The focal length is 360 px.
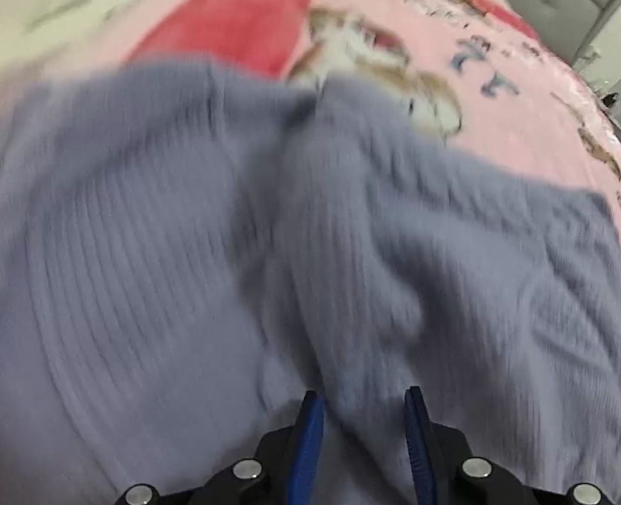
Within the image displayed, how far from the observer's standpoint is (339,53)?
0.976ft

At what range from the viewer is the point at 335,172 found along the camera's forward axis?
0.451ft

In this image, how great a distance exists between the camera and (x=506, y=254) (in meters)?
0.163

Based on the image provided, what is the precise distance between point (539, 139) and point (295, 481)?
1.581ft

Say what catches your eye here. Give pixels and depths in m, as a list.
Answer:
- pink cartoon blanket (495, 79): 0.444 m

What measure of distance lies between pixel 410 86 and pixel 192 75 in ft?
0.722

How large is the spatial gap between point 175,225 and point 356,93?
4.14 inches

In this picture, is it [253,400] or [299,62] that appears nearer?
[253,400]

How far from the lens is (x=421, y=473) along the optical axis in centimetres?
7.3

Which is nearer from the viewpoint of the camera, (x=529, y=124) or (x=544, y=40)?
(x=529, y=124)

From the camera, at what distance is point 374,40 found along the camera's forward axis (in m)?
0.349

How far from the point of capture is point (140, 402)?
10.2cm

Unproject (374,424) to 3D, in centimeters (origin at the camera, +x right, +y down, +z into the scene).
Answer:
(2.1, 5.9, 11.5)

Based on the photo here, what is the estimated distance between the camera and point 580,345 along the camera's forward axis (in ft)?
0.465

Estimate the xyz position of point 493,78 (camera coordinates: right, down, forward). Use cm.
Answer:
(24.9, -26.7, 43.9)

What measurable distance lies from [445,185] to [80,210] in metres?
0.164

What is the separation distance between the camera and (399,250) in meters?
0.134

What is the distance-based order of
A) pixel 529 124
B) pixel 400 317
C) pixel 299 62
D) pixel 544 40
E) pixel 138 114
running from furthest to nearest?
pixel 544 40 > pixel 529 124 > pixel 299 62 > pixel 138 114 > pixel 400 317
